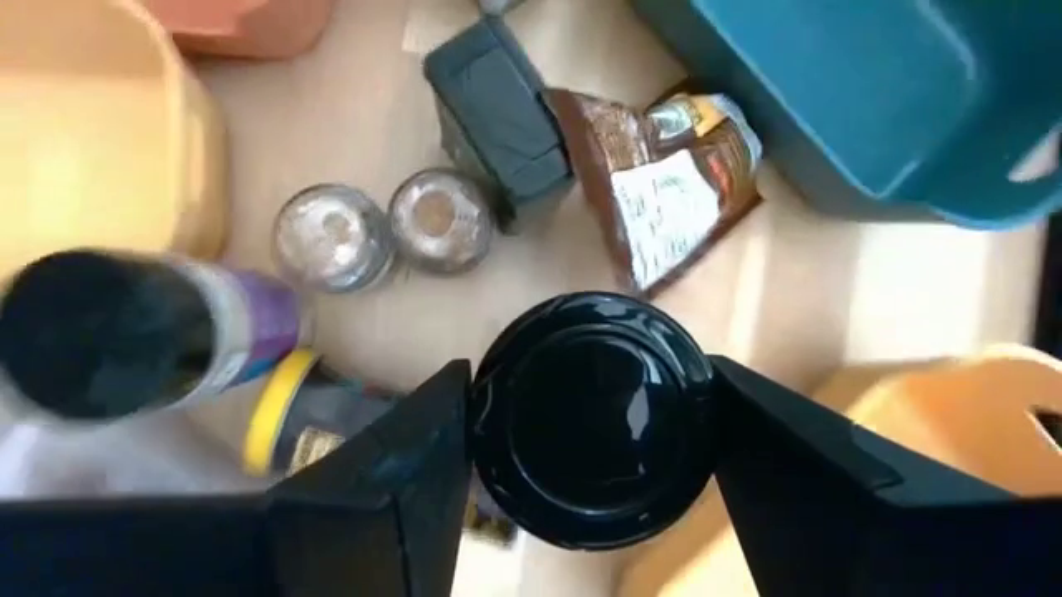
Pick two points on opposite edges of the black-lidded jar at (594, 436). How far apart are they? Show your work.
Physical span ≈ 4.5 cm
Edges: (594, 292), (594, 549)
Apparent span = 549 - 292 = 257 px
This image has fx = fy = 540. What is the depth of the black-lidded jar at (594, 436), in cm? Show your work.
Distance = focal length · physical span / apparent span = 540 · 4.5 / 257 = 9.5 cm
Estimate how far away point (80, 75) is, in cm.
22.5
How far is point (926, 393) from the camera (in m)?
0.248
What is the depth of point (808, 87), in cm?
26.5
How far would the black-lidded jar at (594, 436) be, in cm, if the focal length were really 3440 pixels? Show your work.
Distance = focal length · physical span / apparent span = 3440 · 4.5 / 257 = 60.2 cm
